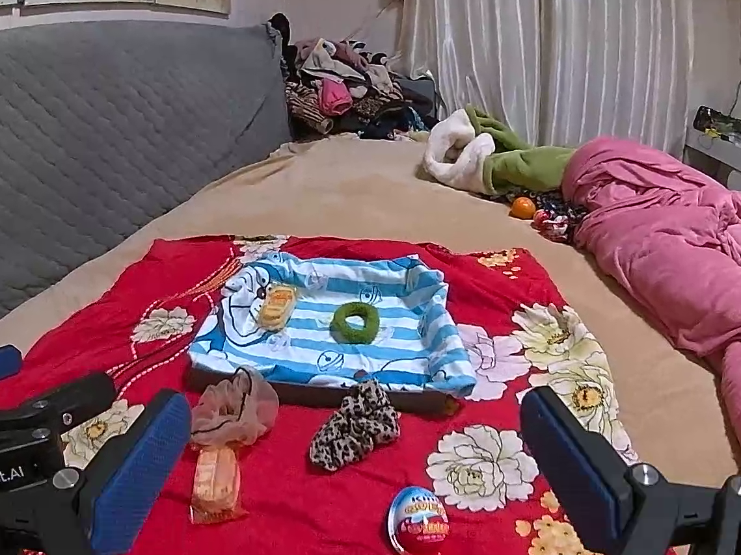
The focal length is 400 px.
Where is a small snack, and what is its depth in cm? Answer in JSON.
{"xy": [417, 520], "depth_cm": 27.1}
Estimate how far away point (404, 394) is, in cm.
42.2
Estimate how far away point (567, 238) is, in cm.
81.7
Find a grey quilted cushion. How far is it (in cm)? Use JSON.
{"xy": [27, 148], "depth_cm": 60.3}
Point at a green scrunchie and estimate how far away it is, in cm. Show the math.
Pixel: (352, 309)
Edges: (333, 316), (377, 329)
Apparent span = sqrt((377 - 333)**2 + (329 - 316)**2) = 46 px
True span ~ 6.3 cm
Distance from the camera = focal length * true span / apparent span = 400 * 6.3 / 46 = 54.8 cm
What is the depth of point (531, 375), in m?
0.456
